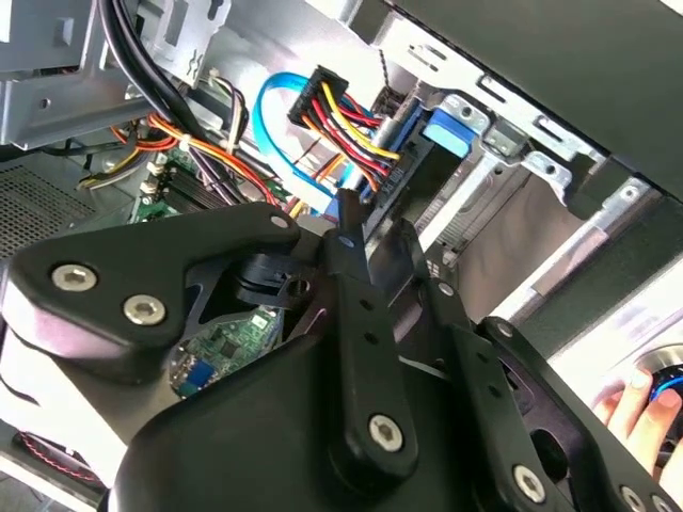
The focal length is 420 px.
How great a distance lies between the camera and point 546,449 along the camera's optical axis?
3.88 inches

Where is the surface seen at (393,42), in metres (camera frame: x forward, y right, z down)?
(0.131, 0.016, -0.066)

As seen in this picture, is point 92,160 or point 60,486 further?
point 92,160

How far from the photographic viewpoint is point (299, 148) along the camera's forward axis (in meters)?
0.330

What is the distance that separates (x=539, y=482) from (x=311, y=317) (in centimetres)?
5.7

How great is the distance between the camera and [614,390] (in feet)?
1.198

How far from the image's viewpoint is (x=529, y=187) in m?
0.274

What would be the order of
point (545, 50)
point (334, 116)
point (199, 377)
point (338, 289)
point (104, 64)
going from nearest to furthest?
point (338, 289) → point (545, 50) → point (334, 116) → point (104, 64) → point (199, 377)

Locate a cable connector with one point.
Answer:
[390, 176]

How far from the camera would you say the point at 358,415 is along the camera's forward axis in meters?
0.065

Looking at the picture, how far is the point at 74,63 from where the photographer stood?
8.21 inches

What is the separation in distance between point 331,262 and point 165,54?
0.716 feet

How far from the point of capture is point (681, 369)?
1.056 ft

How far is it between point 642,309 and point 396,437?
347 mm

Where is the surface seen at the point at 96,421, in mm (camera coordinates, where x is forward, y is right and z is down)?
(62, -36, 25)

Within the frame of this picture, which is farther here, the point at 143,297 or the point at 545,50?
the point at 545,50

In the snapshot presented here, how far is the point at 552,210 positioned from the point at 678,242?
76 mm

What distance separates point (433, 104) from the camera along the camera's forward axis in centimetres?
14.7
